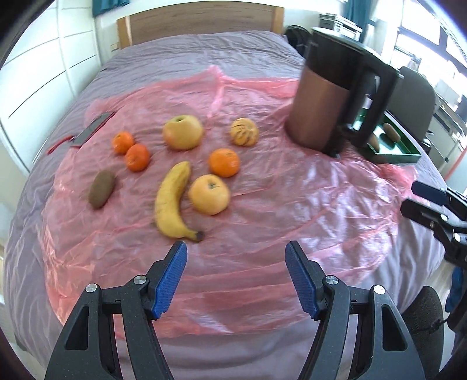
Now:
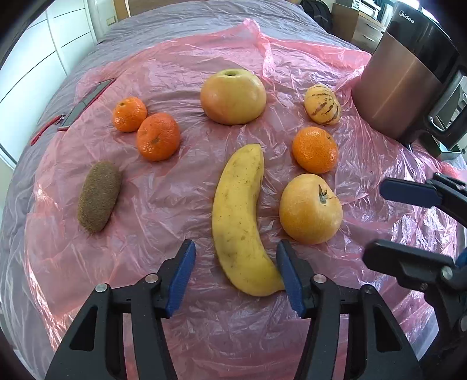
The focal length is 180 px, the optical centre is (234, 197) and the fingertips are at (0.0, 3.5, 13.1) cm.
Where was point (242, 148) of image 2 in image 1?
[178, 163]
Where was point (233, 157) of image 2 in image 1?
[172, 168]
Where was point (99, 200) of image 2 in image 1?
[102, 191]
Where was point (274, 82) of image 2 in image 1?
[214, 120]
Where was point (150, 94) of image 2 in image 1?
[136, 130]
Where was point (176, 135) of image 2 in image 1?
[146, 157]
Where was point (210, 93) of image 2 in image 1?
[166, 131]
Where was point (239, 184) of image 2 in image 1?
[169, 181]
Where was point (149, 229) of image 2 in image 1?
[126, 205]
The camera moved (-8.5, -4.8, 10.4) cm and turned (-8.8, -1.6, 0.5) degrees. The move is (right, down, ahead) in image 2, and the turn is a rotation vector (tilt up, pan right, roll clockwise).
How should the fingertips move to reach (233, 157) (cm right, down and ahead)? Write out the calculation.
Match in image 1: (172, 168)
Lens distortion: too large to triangulate
Depth ≈ 14.3 cm
Right of the camera = (x - centre x) × depth / focal length = (233 - 234) × 14.3 / 180 = -0.1 cm
Down from the camera = (y - centre y) × depth / focal length = (157 - 197) × 14.3 / 180 = -3.2 cm
From the fingertips = (right, down, depth) - fingertips = (-0.1, -3.2, 14.3) - (0.0, 3.5, 13.1) = (-0.1, -6.7, 1.2) cm
Would the fingertips close on that exact spot? no
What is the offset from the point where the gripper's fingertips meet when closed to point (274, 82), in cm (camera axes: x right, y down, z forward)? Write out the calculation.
Match in image 1: (214, 120)
Lens distortion: too large to triangulate
Depth ≈ 20.0 cm
Right of the camera ≈ 5.4 cm
Down from the camera ≈ -15.4 cm
From the fingertips = (right, down, depth) - fingertips = (5.4, -15.4, 20.0) - (0.0, 3.5, 13.1) = (5.4, -18.9, 6.9) cm
Would the fingertips close on that exact spot? no
